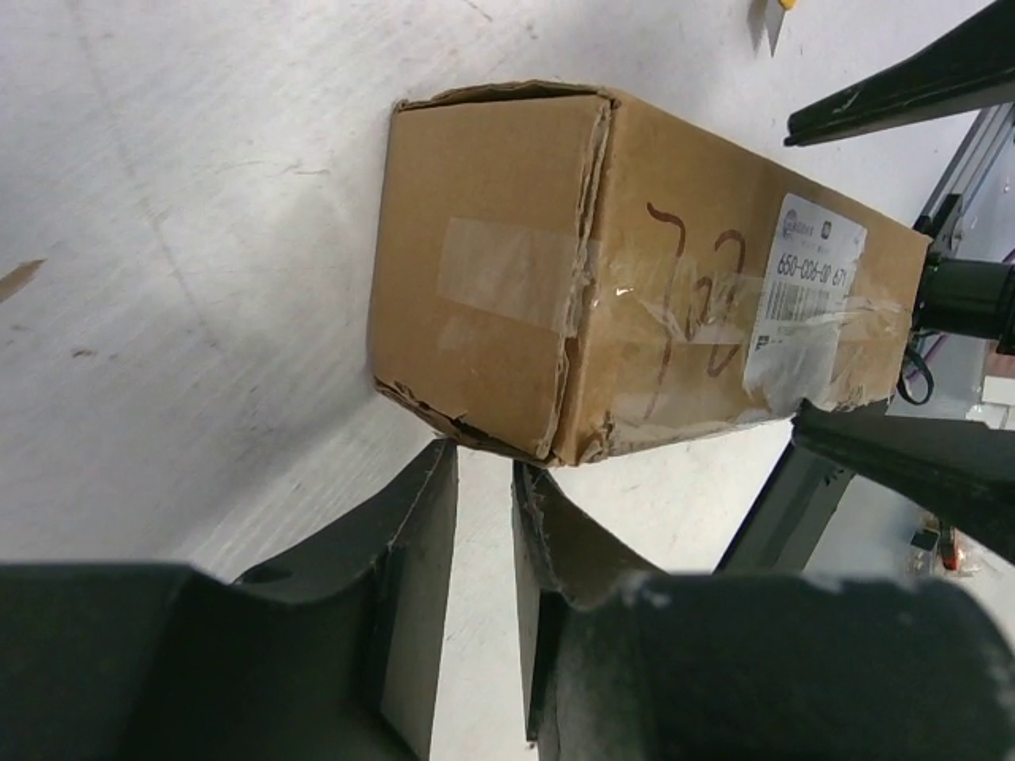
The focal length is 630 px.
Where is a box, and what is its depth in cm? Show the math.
Location: (635, 316)
Edges: (627, 454), (667, 112)
Size in the image = sqrt((667 - 627)^2 + (454 - 112)^2) = 344 px
Physical size ≈ 6.8 cm
Depth = focal length * physical size / size in the image = 630 * 6.8 / 344 = 12.5 cm
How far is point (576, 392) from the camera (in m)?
0.117
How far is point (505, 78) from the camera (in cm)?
17.8
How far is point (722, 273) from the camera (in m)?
0.143
